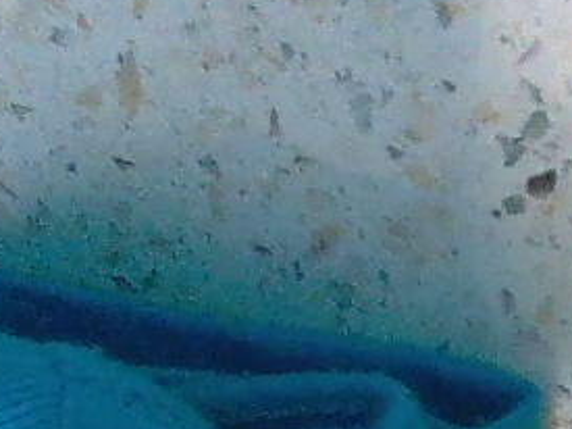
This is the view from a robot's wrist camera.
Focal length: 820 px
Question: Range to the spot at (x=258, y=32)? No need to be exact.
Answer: About 81 millimeters

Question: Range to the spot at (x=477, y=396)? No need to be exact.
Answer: About 79 millimeters

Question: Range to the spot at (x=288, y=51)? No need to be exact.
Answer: About 80 millimeters

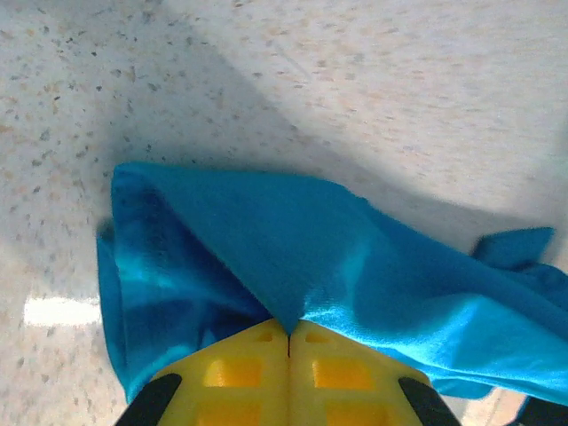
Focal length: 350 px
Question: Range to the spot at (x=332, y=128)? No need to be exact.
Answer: About 206 millimeters

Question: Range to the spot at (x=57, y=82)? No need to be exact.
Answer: About 132 millimeters

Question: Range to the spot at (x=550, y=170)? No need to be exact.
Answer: About 378 millimeters

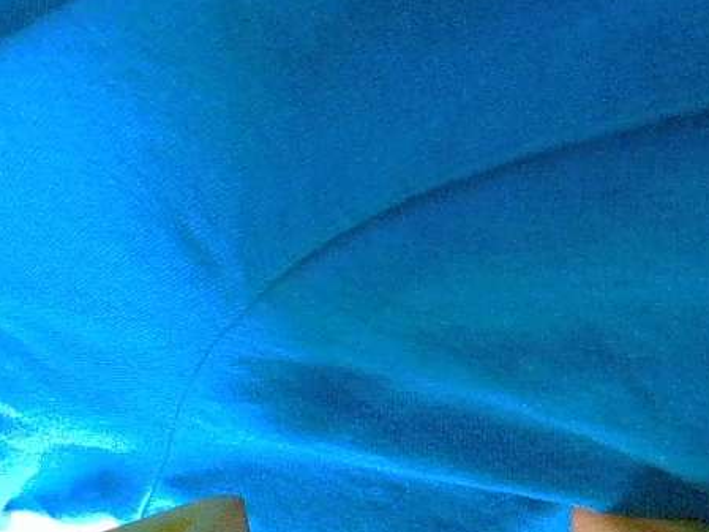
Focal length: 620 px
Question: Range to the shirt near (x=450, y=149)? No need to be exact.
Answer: About 69 millimeters

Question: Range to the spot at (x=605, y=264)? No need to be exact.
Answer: About 65 millimeters

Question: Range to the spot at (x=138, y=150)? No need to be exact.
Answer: About 94 millimeters

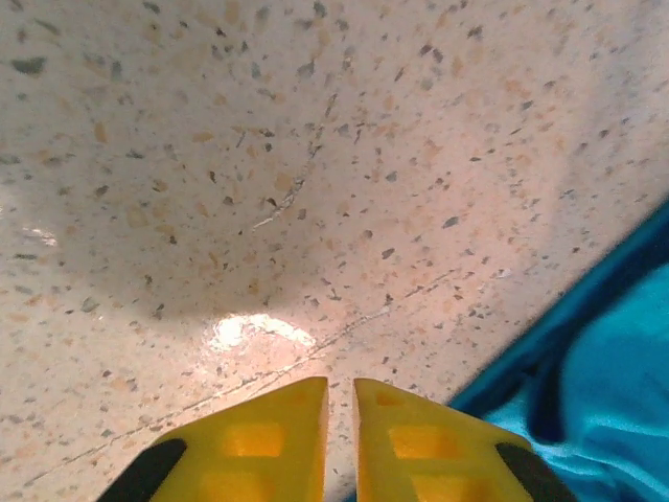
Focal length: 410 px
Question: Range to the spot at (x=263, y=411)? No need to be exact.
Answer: About 73 millimeters

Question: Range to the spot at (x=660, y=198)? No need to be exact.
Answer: About 132 millimeters

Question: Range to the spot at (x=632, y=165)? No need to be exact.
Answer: About 120 millimeters

